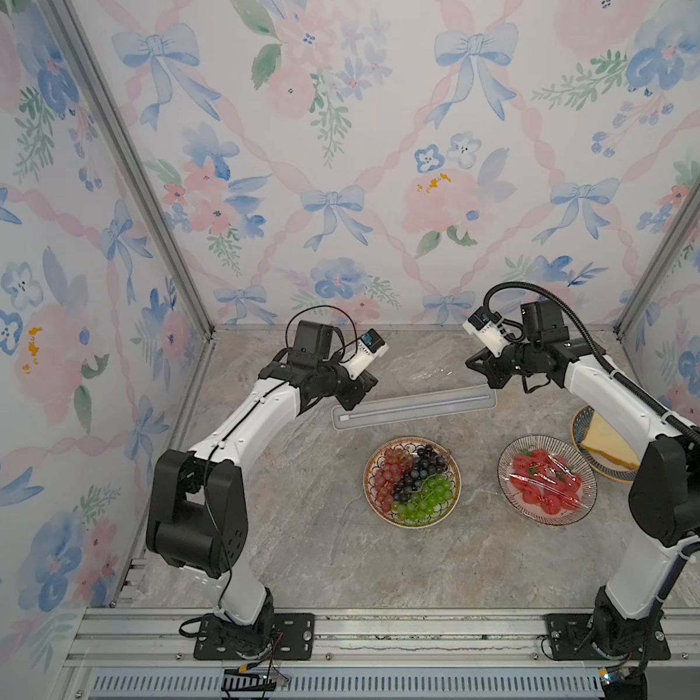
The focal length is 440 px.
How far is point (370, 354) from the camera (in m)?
0.788
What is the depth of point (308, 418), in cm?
104.8
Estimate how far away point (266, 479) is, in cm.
94.7
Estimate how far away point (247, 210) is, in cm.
99.9
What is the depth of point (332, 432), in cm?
102.4
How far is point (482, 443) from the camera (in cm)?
100.9
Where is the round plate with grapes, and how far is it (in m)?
(408, 478), 0.904 m
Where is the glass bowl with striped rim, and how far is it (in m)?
(548, 466), 0.954 m
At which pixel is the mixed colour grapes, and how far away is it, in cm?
(407, 478), 90.2 cm
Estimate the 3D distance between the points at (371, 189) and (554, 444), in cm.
69.7
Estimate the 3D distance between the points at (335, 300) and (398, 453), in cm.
48.5
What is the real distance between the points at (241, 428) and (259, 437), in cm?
2.5
